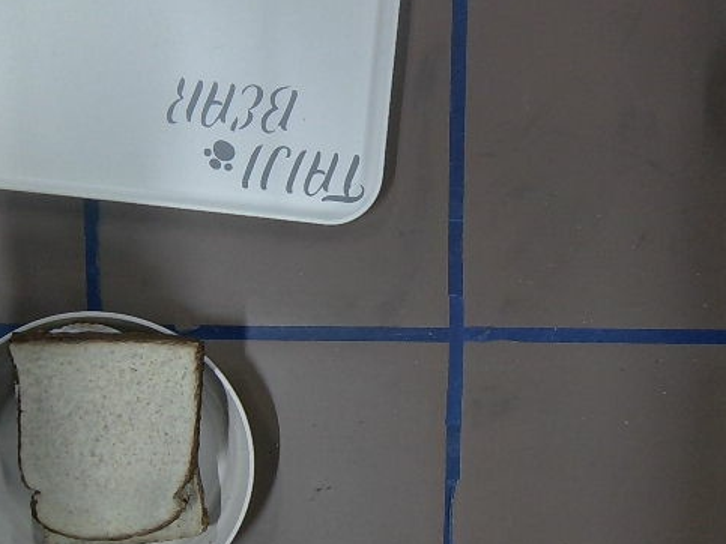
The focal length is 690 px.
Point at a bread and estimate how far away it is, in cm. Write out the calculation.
Pixel: (110, 404)
Opposite edges: (19, 443), (196, 438)
Size in the image = sqrt((196 - 19)**2 + (443 - 438)**2) = 177 px
Actual size ~ 11.1 cm
Distance from the camera = focal length * actual size / size in the image = 690 * 11.1 / 177 = 43.3 cm
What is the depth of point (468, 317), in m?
0.473
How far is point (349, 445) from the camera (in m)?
0.483
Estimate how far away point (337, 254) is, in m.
0.469
